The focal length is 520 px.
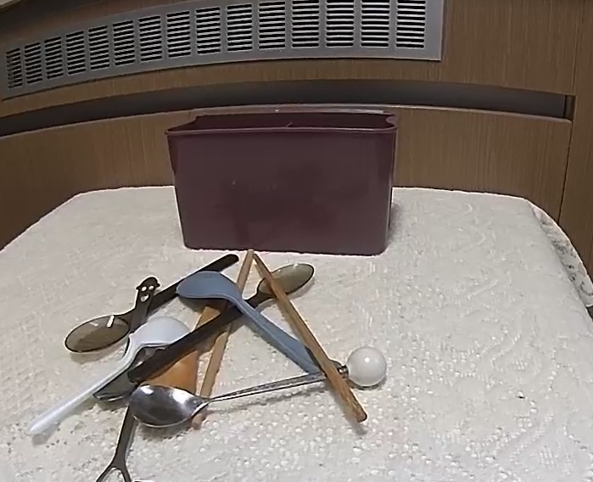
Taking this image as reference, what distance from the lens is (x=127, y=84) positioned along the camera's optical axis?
0.61 meters

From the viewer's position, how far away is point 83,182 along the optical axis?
677 millimetres

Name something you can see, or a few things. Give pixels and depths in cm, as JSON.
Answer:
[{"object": "steel spoon", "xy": [170, 406], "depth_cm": 25.0}, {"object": "white ball", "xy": [367, 367], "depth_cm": 26.8}]

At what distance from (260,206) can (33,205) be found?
1.517ft

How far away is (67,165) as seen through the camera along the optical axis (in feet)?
2.21

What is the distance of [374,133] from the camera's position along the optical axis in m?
0.38

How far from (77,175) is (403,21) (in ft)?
1.50

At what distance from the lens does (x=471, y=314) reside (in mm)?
332

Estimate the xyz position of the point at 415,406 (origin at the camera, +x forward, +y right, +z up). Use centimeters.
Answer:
(25.3, 6.0, -8.4)

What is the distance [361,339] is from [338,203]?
13.1 cm

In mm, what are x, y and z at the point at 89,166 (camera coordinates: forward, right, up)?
(665, -281, 107)

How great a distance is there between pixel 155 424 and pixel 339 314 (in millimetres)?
148

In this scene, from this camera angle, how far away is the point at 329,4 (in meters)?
0.53

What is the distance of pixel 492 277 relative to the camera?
1.229ft

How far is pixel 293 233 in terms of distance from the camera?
1.406 feet

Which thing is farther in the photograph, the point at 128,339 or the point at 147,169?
the point at 147,169

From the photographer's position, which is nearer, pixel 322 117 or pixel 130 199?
pixel 322 117

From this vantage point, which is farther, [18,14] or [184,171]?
[18,14]
